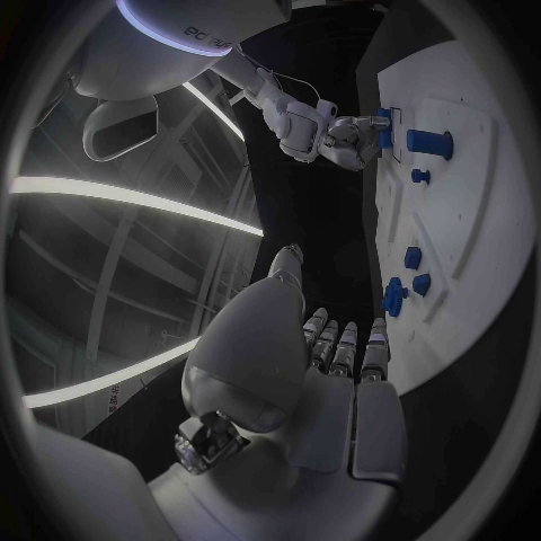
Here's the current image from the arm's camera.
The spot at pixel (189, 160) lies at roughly 7.9 feet from the camera.
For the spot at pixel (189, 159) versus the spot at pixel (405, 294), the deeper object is the spot at pixel (189, 159).
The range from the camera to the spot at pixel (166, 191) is 6.9 feet.
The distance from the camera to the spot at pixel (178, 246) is 7.7 feet.
